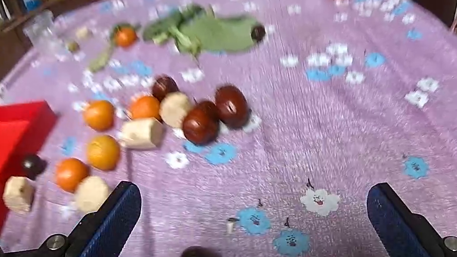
(1) Which way, right or left, is the correct direction to pan the camera to centre the orange near (102, 150)?
Solution: left
(2) A bar sliding in from the right side of the image would reach which one last, the orange near (102, 150) or the dark round fruit near (234, 111)?
Solution: the orange
